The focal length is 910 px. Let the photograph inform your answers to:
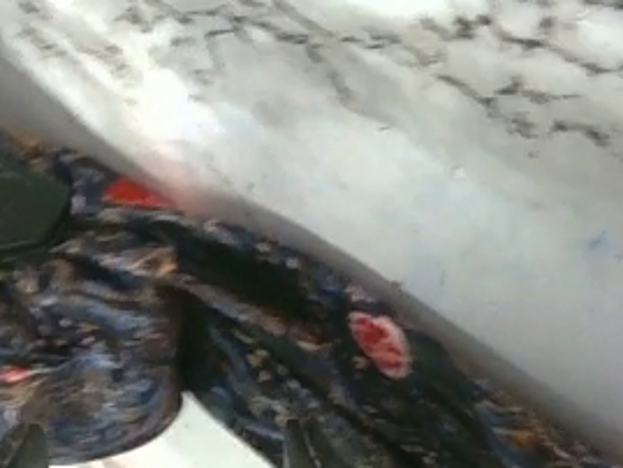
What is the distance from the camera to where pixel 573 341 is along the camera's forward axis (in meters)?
0.125

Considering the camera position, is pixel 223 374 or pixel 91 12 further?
pixel 223 374

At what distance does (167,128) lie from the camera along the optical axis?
0.515 feet

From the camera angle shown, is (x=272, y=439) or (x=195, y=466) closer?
(x=272, y=439)

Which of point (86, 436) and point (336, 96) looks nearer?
point (336, 96)

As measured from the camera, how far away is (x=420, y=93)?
11.9cm

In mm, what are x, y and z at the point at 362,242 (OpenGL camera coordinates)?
(7, -1, -141)

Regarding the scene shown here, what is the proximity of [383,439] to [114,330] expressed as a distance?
0.050 m

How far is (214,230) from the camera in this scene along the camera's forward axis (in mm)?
155

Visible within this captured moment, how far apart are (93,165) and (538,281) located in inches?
3.44

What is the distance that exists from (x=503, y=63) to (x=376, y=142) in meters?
0.024

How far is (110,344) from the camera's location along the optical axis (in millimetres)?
159

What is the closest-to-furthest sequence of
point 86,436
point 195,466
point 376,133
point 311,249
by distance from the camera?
point 376,133 → point 311,249 → point 86,436 → point 195,466

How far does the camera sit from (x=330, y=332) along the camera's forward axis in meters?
0.151

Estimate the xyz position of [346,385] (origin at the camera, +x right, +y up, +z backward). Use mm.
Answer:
(6, -26, -154)

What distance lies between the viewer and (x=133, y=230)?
0.160m

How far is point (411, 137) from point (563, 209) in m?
0.022

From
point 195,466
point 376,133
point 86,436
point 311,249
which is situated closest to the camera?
point 376,133

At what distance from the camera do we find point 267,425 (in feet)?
0.588

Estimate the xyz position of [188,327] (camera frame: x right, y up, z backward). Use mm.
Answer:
(-24, -19, -177)

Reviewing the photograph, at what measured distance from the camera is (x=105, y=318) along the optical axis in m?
0.157

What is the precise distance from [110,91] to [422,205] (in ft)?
0.210

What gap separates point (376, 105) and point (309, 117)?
1.3 cm
